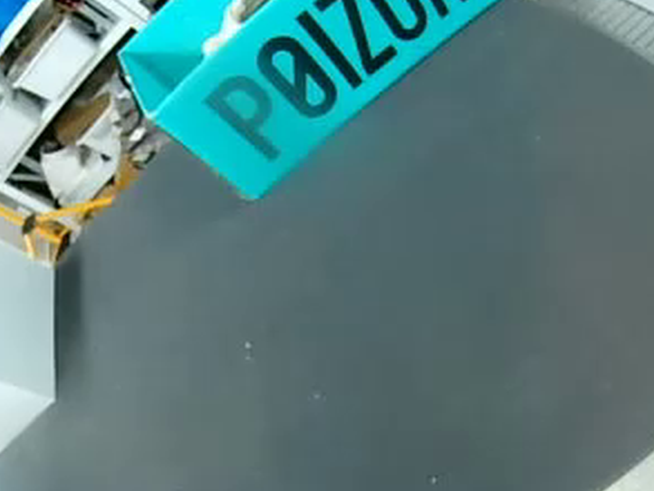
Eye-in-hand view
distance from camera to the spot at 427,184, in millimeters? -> 410 millimeters.
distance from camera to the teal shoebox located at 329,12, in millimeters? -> 418 millimeters.
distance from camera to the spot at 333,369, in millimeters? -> 364 millimeters.
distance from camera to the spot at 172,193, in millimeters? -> 631 millimeters.
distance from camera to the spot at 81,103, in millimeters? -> 2316 millimeters.
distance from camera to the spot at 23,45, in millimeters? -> 1904 millimeters.
